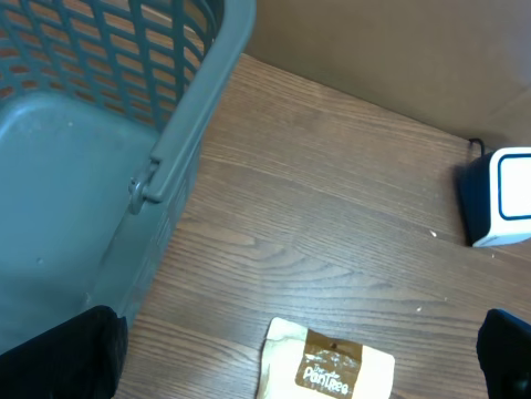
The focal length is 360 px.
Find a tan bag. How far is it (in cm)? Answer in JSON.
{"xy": [315, 367], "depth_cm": 40.7}
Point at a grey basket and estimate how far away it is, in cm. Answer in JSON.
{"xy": [82, 82], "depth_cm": 39.4}
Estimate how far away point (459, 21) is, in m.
0.40
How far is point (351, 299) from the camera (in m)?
0.45
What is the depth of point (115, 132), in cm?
44.1
